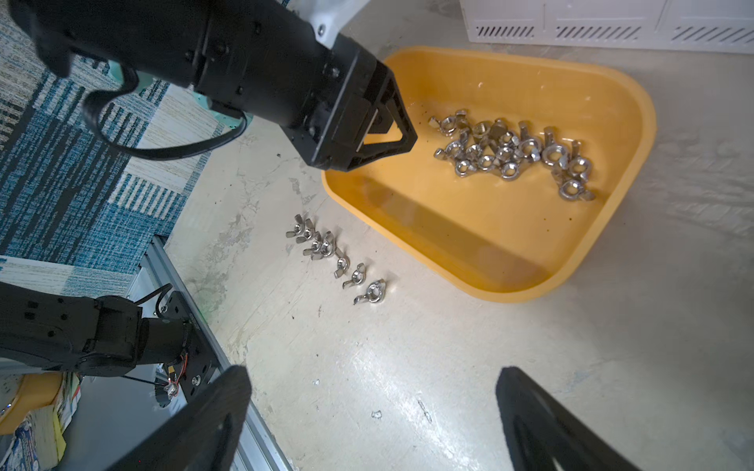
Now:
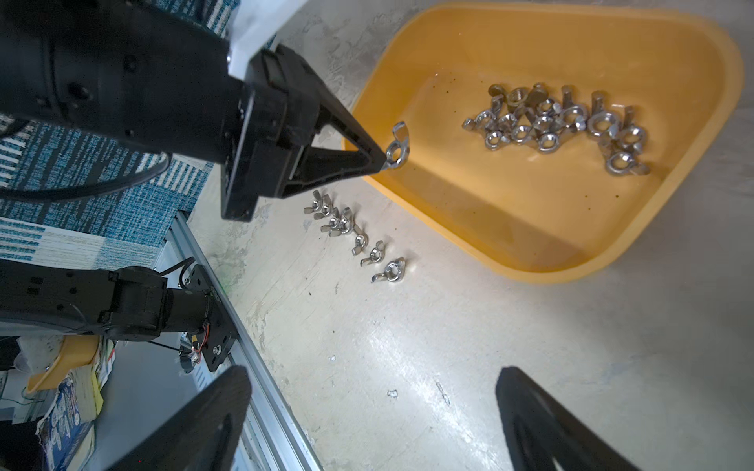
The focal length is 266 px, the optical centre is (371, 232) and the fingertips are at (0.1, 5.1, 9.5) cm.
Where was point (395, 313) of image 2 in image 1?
[377, 333]
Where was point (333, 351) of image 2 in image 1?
[317, 375]
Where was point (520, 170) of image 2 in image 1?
[487, 195]
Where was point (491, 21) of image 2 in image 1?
[455, 65]
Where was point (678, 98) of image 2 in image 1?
[614, 134]
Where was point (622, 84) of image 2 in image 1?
[568, 121]
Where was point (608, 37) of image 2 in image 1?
[553, 83]
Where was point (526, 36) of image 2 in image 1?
[485, 78]
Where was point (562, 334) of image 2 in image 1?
[530, 347]
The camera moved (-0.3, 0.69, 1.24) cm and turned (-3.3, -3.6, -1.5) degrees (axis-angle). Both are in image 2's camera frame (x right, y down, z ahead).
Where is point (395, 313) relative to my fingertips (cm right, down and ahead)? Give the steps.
In image 1: (377, 333)
Lens distortion: small
With the camera's turn undone = (377, 333) rotated by (3.3, 3.6, 1.5) degrees = (391, 316)
Parallax in x = 391 - 395 = -4 px, too small to triangulate
Depth ≈ 27.0 cm
Right of the camera ≈ 2.4 cm
Down from the camera ≈ 7.6 cm
Offset = (right, down, depth) - fingertips = (2.4, 7.6, 27.0) - (0.1, 5.1, 9.5) = (2.3, 2.5, 17.5) cm
Between the fingers? no
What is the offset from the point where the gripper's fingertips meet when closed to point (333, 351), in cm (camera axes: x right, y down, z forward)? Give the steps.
In image 1: (317, 375)
Lens distortion: small
With the camera's turn undone = (317, 375) rotated by (3.3, 3.6, 1.5) degrees = (332, 353)
Parallax in y = 353 - 351 = 2 px, too small to triangulate
Depth ≈ 30.2 cm
Right of the camera ≈ -4.4 cm
Down from the camera ≈ 12.6 cm
Offset = (right, down, depth) - fingertips = (-4.4, 12.6, 30.2) - (0.1, 5.1, 9.5) = (-4.5, 7.5, 20.7) cm
Between the fingers? no
